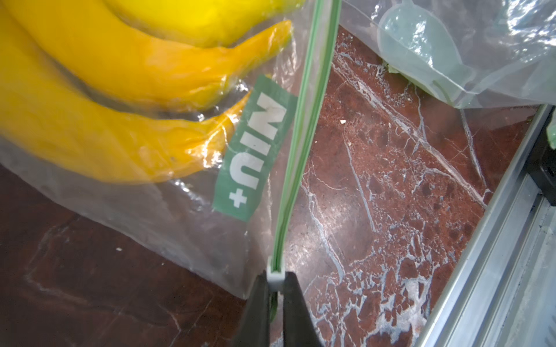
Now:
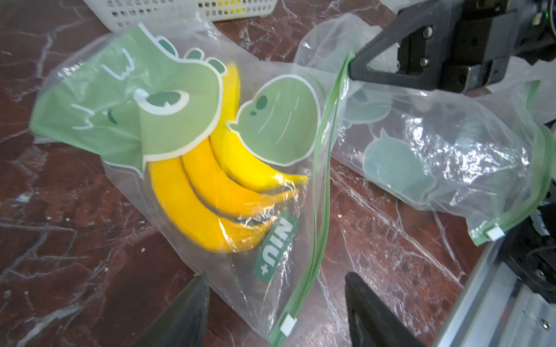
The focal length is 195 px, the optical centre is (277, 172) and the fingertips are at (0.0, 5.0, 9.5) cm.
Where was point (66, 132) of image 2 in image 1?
out of view
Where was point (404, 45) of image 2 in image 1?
out of view
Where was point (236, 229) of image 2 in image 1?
[166, 132]
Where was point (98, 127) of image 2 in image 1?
out of view
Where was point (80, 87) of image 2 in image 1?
out of view
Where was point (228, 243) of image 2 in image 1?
[150, 162]
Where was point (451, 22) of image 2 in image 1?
out of view
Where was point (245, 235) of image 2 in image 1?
[187, 142]
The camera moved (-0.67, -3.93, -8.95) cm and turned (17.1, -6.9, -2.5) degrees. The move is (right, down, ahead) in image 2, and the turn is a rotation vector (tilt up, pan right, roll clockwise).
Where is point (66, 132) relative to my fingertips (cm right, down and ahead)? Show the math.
Match in image 1: out of view, so can't triangulate
Depth by eye ≈ 17.2 cm
Right of the camera ≈ -18.6 cm
Down from the camera ≈ -3.3 cm
Offset = (right, down, depth) − fingertips = (-18.6, -3.3, 17.2) − (0.0, 5.0, 9.5) = (-18.6, -8.3, 7.7) cm
Between the fingers? no
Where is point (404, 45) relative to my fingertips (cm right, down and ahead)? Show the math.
Match in image 1: out of view, so can't triangulate
Depth by eye ≈ 18.6 cm
Right of the camera ≈ 12.2 cm
Down from the camera ≈ -11.4 cm
Offset = (right, down, depth) − fingertips = (12.2, -11.4, 18.6) − (0.0, 5.0, 9.5) = (12.2, -16.4, 9.1) cm
Between the fingers? no
